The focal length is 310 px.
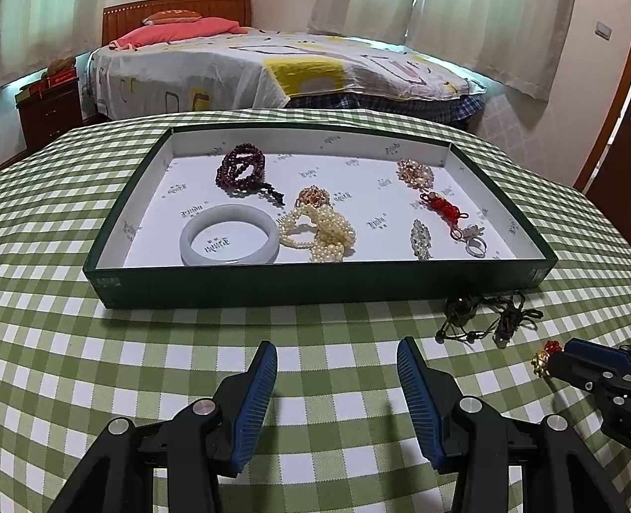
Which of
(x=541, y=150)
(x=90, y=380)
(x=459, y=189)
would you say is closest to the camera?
(x=90, y=380)

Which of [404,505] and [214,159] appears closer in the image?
[404,505]

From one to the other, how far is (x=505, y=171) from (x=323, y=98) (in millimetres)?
428

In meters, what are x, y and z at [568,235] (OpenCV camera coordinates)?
(0.337, -0.034, 0.302)

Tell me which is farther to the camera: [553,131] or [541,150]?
[541,150]

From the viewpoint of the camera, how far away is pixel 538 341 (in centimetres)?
17.4

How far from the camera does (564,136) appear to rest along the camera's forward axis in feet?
3.79

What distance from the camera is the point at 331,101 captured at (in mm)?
651

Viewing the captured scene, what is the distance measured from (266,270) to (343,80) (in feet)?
2.15

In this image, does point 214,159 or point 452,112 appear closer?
point 214,159

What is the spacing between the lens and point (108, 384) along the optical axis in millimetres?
125

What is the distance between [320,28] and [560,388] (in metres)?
2.40

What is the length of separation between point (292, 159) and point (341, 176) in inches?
2.35

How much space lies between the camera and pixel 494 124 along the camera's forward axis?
4.669 feet

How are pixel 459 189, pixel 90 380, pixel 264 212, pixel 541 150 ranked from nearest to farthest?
pixel 90 380 → pixel 264 212 → pixel 459 189 → pixel 541 150

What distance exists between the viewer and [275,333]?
0.16 meters

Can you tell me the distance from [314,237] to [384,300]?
71mm

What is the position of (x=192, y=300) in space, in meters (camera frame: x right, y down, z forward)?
(-0.071, 0.025, 0.163)

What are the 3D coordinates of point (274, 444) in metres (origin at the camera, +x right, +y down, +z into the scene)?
(-0.020, 0.085, 0.119)

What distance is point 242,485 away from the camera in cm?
10.3

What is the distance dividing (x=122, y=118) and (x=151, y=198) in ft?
4.28

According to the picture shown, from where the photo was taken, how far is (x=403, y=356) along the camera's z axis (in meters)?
0.11

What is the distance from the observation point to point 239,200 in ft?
0.82
